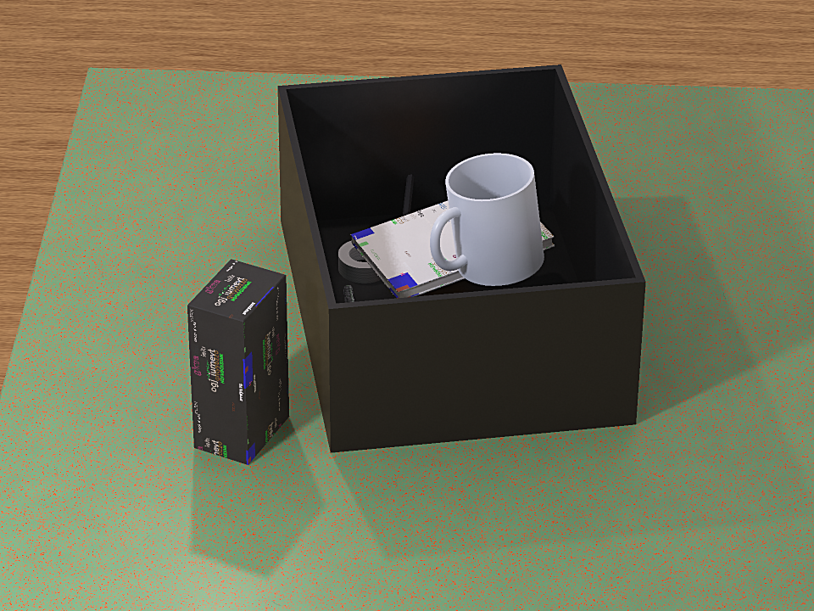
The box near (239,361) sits 2.6m from the camera.
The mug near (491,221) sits 2.7m from the camera.
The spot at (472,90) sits 3.0m from the camera.
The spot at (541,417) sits 2.7m from the camera.
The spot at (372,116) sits 3.0m from the camera.
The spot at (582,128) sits 2.9m from the camera.
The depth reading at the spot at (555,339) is 2.7m.
